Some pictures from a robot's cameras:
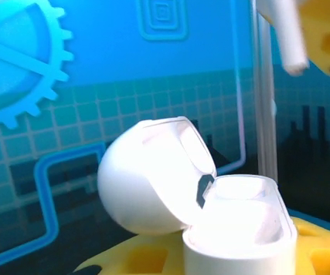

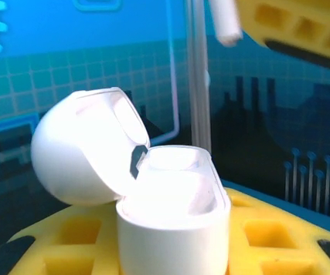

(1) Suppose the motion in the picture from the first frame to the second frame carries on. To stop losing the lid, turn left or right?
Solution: left
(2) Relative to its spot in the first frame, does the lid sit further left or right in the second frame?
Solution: left
